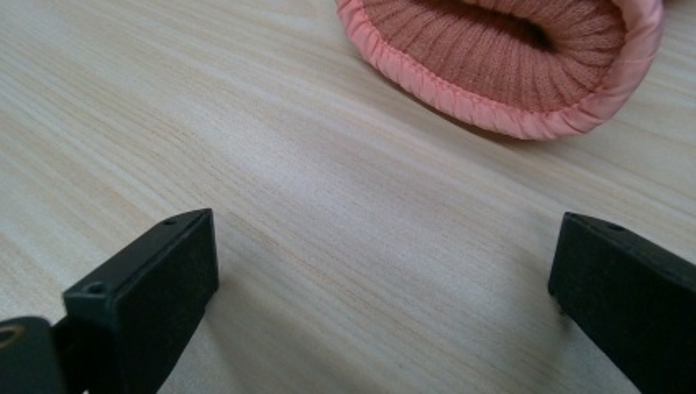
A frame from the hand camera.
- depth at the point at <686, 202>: 4.3in
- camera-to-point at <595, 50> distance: 3.6in
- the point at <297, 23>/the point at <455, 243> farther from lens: The point at <297, 23>
